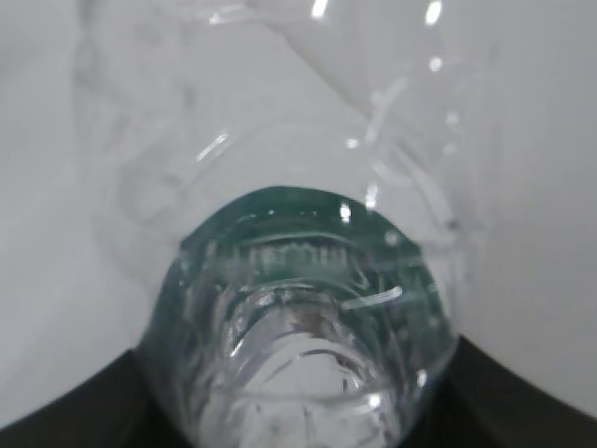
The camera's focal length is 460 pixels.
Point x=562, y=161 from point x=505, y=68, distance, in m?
0.075m
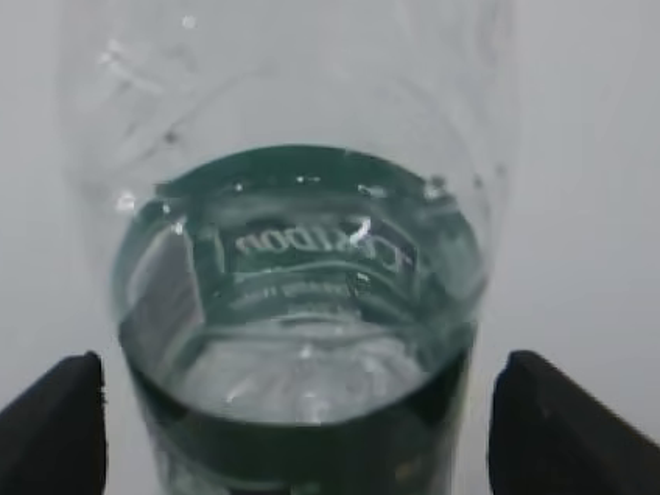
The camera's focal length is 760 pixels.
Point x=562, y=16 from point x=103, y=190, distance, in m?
0.211m
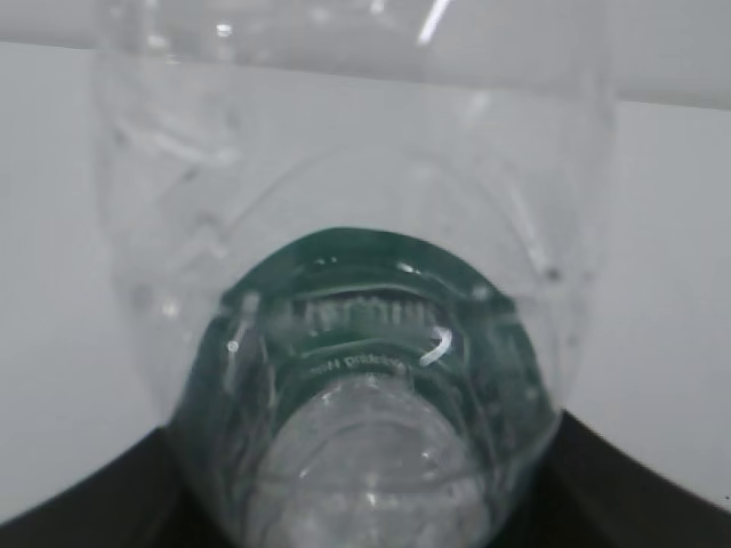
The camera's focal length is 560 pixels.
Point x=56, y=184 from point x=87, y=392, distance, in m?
0.135m
